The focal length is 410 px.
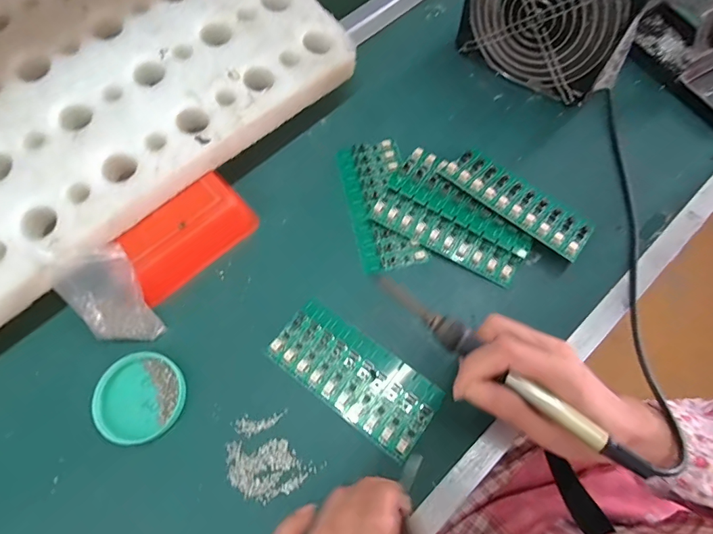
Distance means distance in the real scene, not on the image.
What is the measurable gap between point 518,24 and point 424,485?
1.369 feet

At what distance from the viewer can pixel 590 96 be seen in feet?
1.37

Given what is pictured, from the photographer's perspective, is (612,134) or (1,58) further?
(612,134)

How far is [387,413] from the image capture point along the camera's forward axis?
1.065 ft

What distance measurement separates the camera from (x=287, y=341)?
34.8cm

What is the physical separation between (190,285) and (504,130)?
354mm

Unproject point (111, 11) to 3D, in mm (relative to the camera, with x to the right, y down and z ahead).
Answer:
(-222, -232, 376)

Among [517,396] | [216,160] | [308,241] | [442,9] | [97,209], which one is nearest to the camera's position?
[517,396]

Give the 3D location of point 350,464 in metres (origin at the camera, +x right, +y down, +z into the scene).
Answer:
(-0.005, 0.169, 0.355)

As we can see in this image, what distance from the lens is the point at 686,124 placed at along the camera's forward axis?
0.43 m

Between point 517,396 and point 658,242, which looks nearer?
point 517,396

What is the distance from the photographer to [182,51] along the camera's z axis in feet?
1.22

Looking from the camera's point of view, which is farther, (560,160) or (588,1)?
(560,160)

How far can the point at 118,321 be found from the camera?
13.24 inches

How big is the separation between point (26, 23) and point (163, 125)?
0.16 m

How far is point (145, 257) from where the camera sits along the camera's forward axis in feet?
1.09

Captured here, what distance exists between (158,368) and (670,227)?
18.27 inches

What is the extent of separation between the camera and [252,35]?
38.5cm

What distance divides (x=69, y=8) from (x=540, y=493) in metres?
0.62

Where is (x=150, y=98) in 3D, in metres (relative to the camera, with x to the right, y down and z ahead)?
(-0.178, -0.146, 0.357)

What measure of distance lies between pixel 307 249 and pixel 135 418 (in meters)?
0.20

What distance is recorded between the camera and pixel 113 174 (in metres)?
0.34

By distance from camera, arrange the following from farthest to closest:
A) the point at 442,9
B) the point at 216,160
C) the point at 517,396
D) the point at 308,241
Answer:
the point at 442,9, the point at 308,241, the point at 216,160, the point at 517,396
